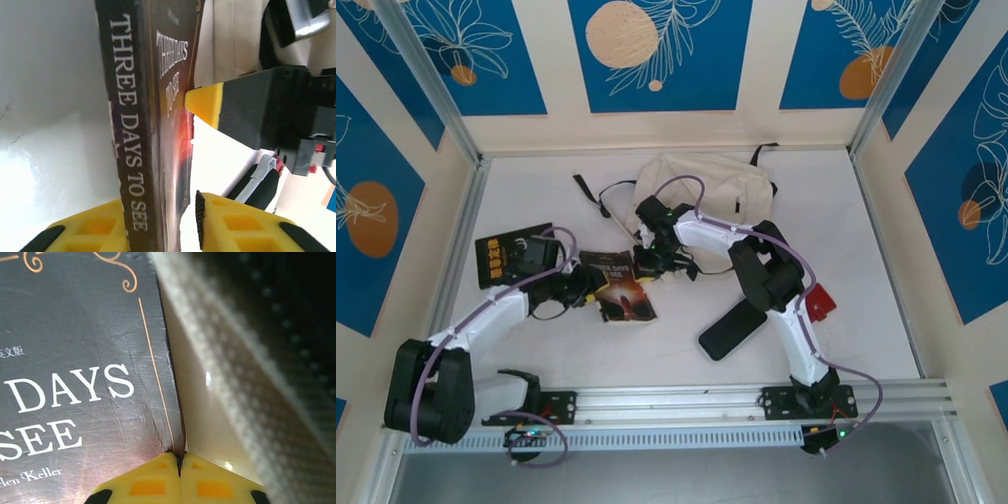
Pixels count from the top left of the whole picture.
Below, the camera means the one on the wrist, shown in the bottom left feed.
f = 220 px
- Estimate the distance between the camera and the book cover at (84,364). (Unit: cm) No need to be exact.
- 8 centimetres
- Gripper-to-book cover at (84,364) alignment offset, please. (Unit: cm) No need to be exact.
- Left 4 centimetres, up 4 centimetres
